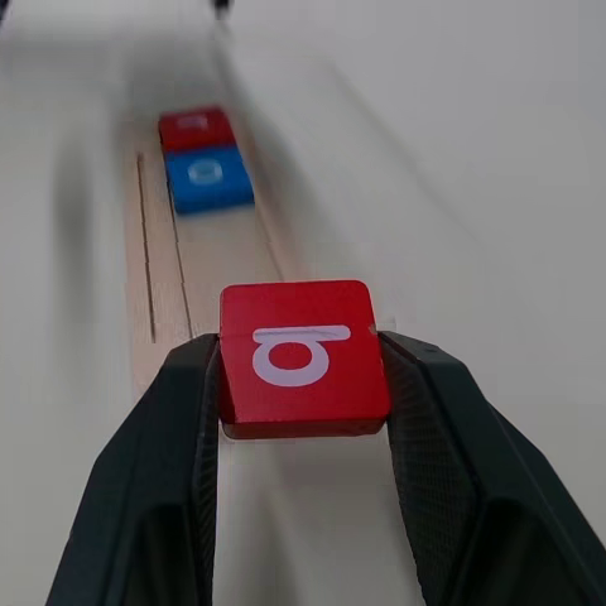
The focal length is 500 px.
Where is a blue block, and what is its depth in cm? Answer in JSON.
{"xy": [208, 179], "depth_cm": 19.9}
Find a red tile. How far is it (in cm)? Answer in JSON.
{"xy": [301, 347], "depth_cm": 9.6}
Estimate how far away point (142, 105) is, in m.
0.27
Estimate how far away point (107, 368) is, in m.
0.16
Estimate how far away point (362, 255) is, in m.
0.20
